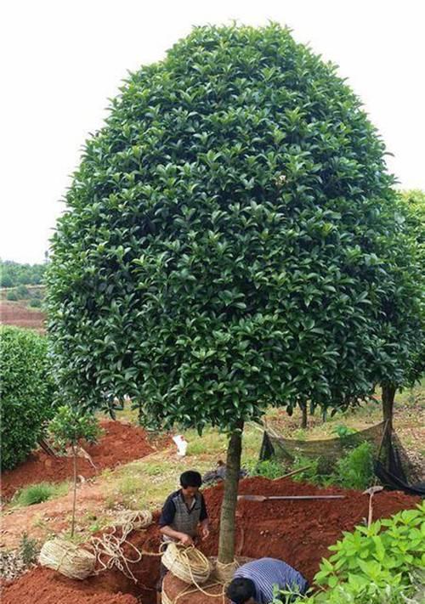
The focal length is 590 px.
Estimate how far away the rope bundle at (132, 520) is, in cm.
659.0
